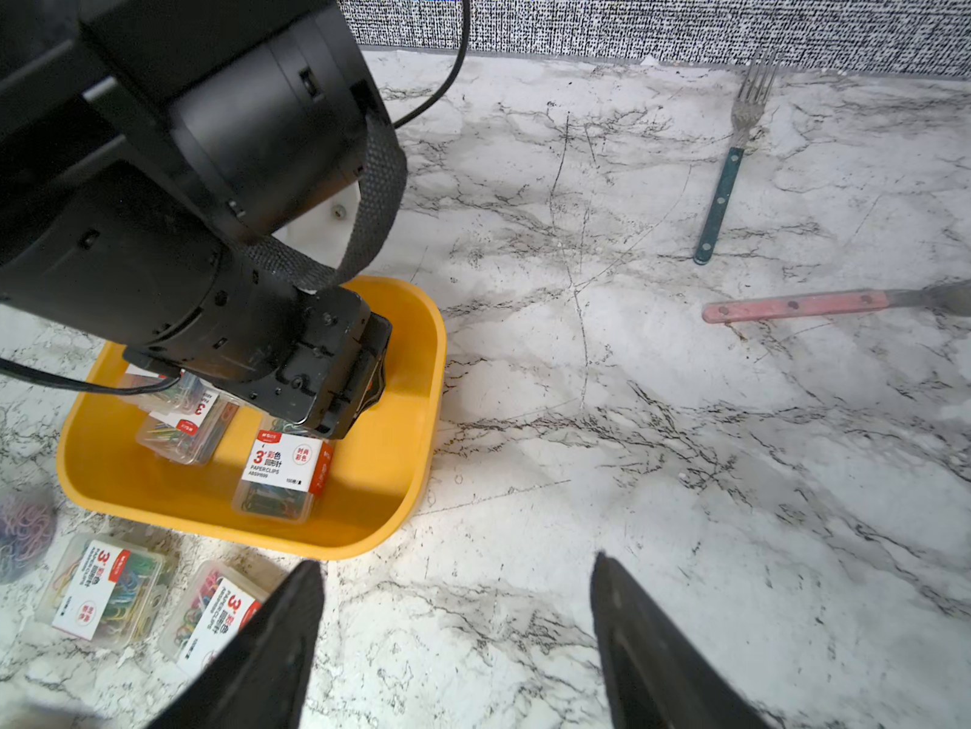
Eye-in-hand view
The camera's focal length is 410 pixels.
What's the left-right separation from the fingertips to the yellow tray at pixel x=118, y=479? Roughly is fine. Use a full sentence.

Taken left-right from the claw, the yellow tray is located 237 mm left.

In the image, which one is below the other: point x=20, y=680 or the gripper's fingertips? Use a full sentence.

Point x=20, y=680 appears below the gripper's fingertips in the image.

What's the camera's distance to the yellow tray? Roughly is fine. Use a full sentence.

The estimated depth of the yellow tray from the camera is 283 mm.

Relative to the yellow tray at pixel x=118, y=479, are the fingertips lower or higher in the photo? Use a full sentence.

In the photo, the fingertips appear lower than the yellow tray at pixel x=118, y=479.

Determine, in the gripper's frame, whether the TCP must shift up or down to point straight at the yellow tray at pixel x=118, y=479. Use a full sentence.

In gripper coordinates, pointing straight at the yellow tray at pixel x=118, y=479 requires the gripper to move down.

